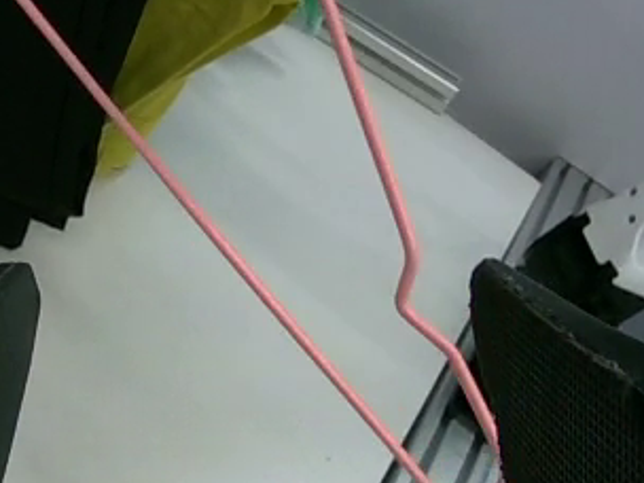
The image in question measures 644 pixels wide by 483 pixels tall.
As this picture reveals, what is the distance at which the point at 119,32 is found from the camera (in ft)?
1.41

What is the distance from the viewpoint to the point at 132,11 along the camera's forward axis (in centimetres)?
42.6

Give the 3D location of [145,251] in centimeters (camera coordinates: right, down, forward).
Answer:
(-14.1, 0.7, 64.8)

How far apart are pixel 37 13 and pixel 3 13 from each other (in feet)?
0.07

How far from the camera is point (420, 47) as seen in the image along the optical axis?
3.164 ft

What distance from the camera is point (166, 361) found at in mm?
600

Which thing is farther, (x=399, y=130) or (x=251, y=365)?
(x=399, y=130)

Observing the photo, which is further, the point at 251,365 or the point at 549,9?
the point at 549,9

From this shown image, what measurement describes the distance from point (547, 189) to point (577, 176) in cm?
6.0

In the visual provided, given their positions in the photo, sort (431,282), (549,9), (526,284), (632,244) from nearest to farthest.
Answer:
1. (526,284)
2. (632,244)
3. (431,282)
4. (549,9)

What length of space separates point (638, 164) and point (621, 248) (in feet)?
1.20

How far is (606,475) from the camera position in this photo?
0.312ft

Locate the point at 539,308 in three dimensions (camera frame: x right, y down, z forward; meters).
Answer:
(0.030, 0.009, 0.120)

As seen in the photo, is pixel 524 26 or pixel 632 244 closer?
pixel 632 244

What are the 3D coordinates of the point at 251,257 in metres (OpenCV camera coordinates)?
(-0.060, 0.012, 0.692)

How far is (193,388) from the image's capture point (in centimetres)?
59.7

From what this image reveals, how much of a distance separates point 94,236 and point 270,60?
0.32 meters

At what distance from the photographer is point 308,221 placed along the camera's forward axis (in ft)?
2.45

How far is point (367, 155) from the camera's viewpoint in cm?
83.6

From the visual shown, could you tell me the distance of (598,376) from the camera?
0.317 ft

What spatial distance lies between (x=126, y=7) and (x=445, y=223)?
18.58 inches

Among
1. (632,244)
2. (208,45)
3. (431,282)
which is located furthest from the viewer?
(431,282)

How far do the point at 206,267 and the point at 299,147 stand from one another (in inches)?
7.52
